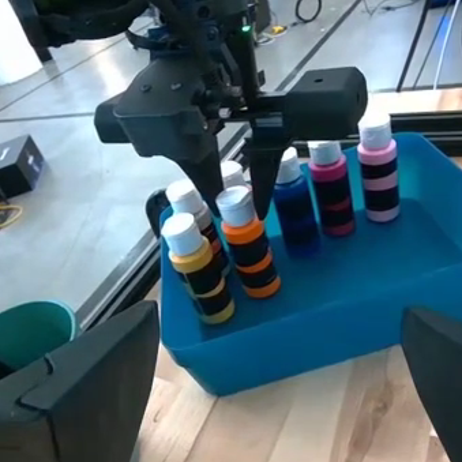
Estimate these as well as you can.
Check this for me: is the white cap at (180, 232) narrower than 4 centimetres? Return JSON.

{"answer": true}

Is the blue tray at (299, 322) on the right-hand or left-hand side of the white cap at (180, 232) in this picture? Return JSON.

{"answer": "right"}

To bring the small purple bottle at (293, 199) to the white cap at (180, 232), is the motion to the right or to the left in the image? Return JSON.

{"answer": "left"}

